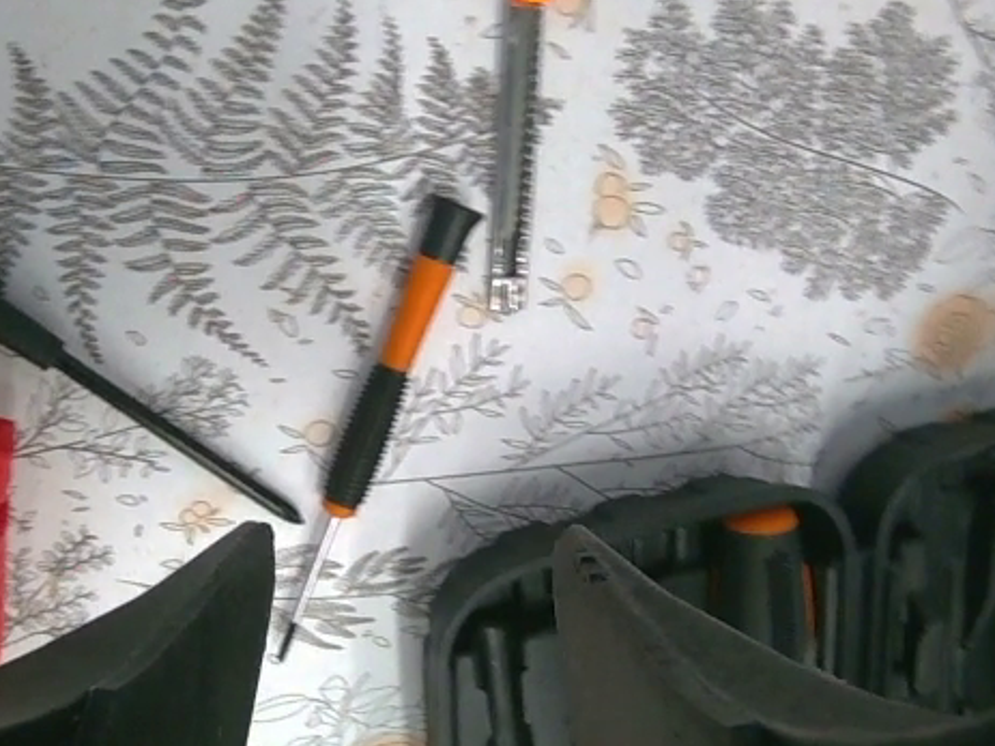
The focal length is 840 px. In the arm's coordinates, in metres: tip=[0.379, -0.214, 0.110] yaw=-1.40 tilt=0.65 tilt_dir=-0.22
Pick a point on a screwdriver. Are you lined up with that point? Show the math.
Screwdriver: at (362, 448)
Where the gripper would land if lowered straight down: (322, 411)
Gap right in the picture ~ 0.010 m
Gap up in the picture ~ -0.009 m
Picture right, in the arm's axes = (cos(yaw), sin(yaw)) = (cos(-1.40), sin(-1.40)) = (0.170, -0.985)
Picture up, in the arm's axes = (-sin(yaw), cos(yaw)) = (0.985, 0.170)
Move = gap right * picture right + gap up * picture up = 0.010 * (0.170, -0.985) + (-0.009) * (0.985, 0.170) = (-0.007, -0.011) m
New position = tip + move = (0.379, -0.214) + (-0.007, -0.011) = (0.372, -0.225) m
Distance to move = sqrt((-0.007)**2 + (-0.011)**2) = 0.013 m
Lined up (within 0.02 m)? 0.013 < 0.02, so yes
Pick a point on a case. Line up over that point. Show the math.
Case: at (938, 587)
Where the gripper would land if lowered straight down: (322, 411)
Gap right in the picture ~ 0.217 m
Gap up in the picture ~ -0.076 m
Picture right, in the arm's axes = (cos(yaw), sin(yaw)) = (cos(-1.40), sin(-1.40)) = (0.170, -0.985)
Picture up, in the arm's axes = (-sin(yaw), cos(yaw)) = (0.985, 0.170)
Move = gap right * picture right + gap up * picture up = 0.217 * (0.170, -0.985) + (-0.076) * (0.985, 0.170) = (-0.038, -0.227) m
New position = tip + move = (0.379, -0.214) + (-0.038, -0.227) = (0.341, -0.441) m
Distance to move = sqrt((-0.038)**2 + (-0.227)**2) = 0.230 m
Lined up before the move (within 0.02 m)? 0.230 >= 0.02, so no
